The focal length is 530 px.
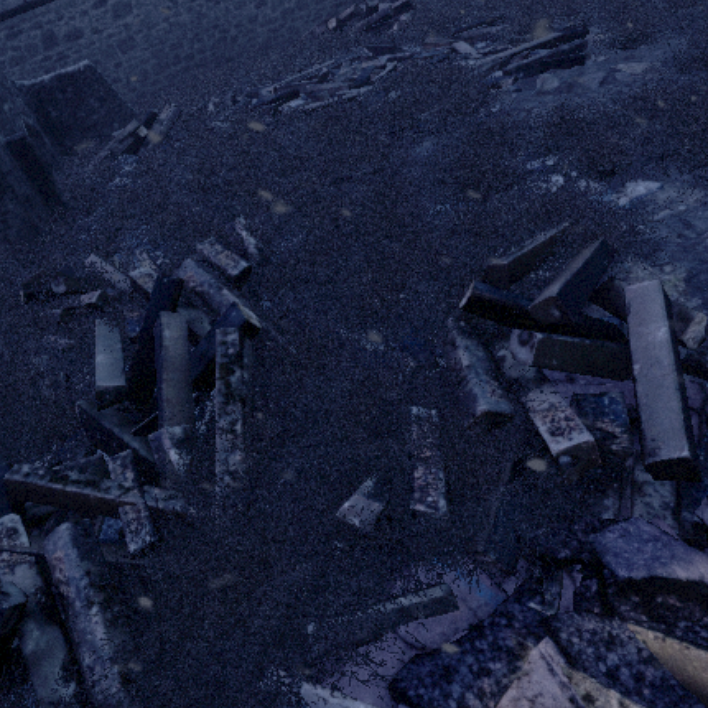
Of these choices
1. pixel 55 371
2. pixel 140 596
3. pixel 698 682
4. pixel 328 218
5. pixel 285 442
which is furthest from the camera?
pixel 328 218

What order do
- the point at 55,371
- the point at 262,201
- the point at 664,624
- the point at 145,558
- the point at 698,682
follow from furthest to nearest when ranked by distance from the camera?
the point at 262,201 → the point at 55,371 → the point at 145,558 → the point at 664,624 → the point at 698,682

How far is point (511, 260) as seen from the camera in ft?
12.3

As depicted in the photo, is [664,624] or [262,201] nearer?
[664,624]

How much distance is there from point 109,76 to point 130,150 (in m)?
3.70

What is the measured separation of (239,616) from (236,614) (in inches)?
2.5

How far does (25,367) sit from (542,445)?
4204mm

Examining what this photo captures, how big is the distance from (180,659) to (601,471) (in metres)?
2.26

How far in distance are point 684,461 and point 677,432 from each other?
0.15 m

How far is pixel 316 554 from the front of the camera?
8.80 ft

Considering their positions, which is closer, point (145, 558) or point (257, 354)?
point (145, 558)

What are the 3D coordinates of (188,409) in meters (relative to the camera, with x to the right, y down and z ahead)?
(-1.16, 0.39, 3.54)

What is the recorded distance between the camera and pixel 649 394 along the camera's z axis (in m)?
2.93

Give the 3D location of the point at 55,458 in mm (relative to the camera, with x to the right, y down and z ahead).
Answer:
(-2306, 806, 3759)

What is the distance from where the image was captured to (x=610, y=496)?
2723 mm

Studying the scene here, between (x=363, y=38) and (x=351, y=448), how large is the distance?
1177cm

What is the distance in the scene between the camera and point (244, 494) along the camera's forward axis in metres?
2.93

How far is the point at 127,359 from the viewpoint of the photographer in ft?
15.6

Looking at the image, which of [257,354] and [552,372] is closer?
[552,372]

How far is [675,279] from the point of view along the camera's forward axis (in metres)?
4.07

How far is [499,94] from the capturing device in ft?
24.1

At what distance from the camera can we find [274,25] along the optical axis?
1393cm

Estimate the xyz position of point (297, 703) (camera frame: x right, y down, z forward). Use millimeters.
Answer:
(-253, 1549, 2182)
